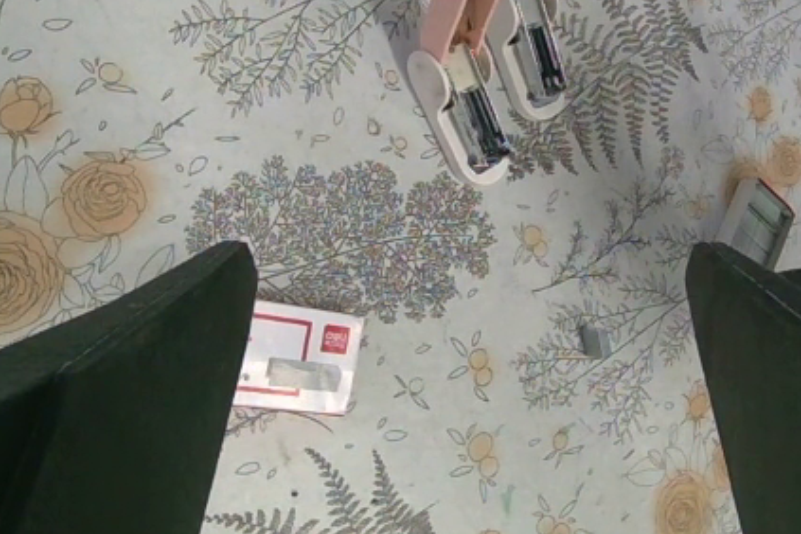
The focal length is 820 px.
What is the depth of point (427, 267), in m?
0.344
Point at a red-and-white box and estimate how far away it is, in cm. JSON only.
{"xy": [302, 355], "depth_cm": 29.4}
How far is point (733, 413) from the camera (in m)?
0.123
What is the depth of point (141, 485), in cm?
9.9
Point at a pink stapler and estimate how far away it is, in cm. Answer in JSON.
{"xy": [451, 63], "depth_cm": 33.7}
